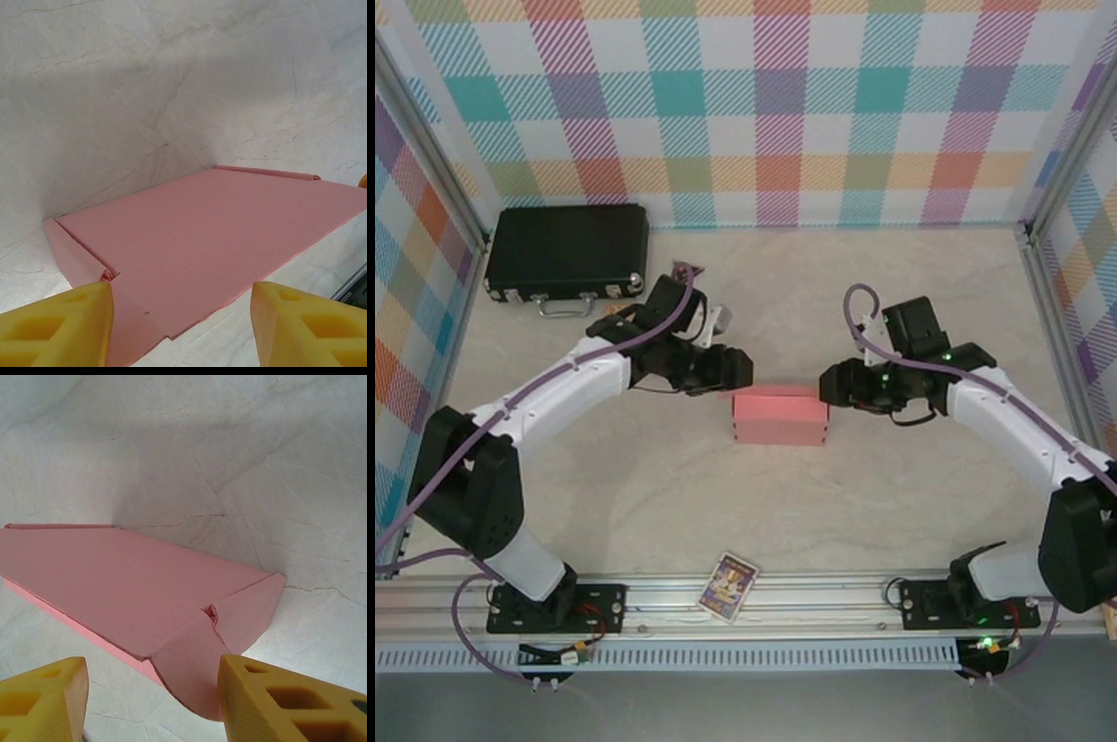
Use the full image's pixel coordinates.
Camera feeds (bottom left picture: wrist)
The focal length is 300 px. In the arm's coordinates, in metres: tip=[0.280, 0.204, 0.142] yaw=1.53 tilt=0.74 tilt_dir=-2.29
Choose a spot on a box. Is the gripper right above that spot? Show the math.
Box: at (112, 581)
Where the gripper would land: (221, 632)
Offset right in the image ≈ -0.038 m
Offset up in the image ≈ 0.024 m
Image right, in the arm's axes = (cos(yaw), sin(yaw)) = (cos(1.53), sin(1.53)) = (0.041, 0.999)
Image up, in the arm's axes = (-sin(yaw), cos(yaw)) = (-0.999, 0.041)
Move = offset right · image right + offset up · image up = -0.038 · (0.041, 0.999) + 0.024 · (-0.999, 0.041) = (-0.026, -0.037) m
Goal = tip + move = (0.280, 0.204) + (-0.026, -0.037) = (0.254, 0.167) m
Distance to move = √((-0.026)² + (-0.037)²) = 0.045 m
Lined up (within 0.02 m)? 0.045 ≥ 0.02, so no
